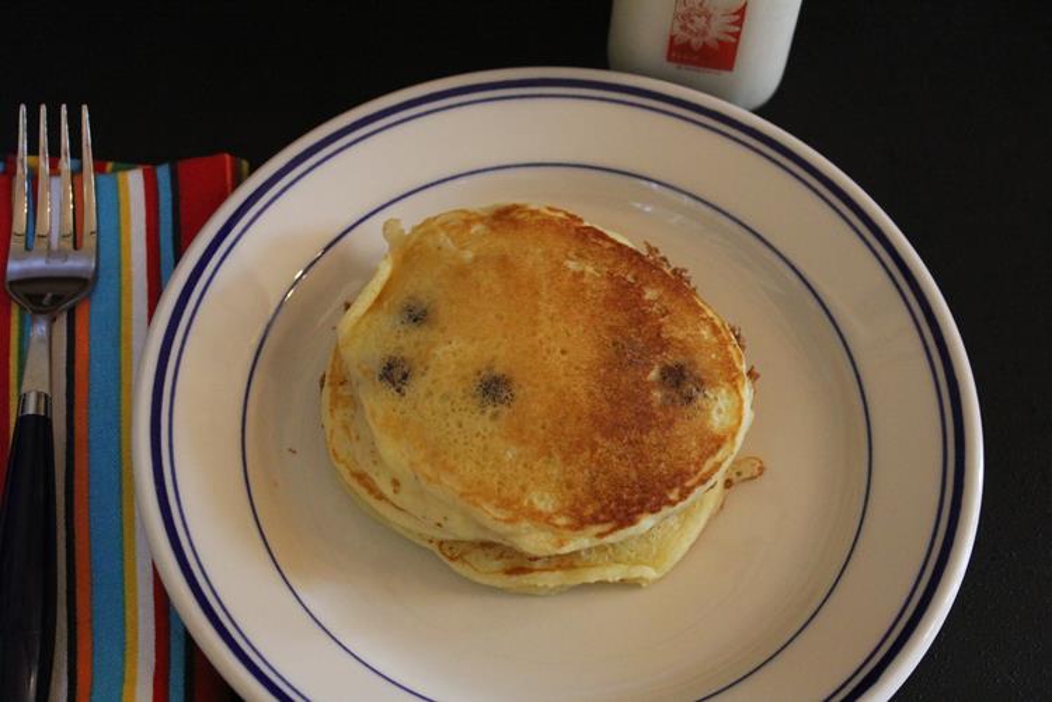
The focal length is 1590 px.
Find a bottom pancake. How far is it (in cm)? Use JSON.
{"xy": [502, 556], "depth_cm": 46.2}
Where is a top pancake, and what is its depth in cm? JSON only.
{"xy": [543, 379], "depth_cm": 45.4}
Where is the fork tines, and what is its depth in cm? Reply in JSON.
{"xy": [45, 187], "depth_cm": 51.8}
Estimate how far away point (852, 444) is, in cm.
48.7
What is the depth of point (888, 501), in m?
0.470
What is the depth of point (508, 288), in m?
0.469
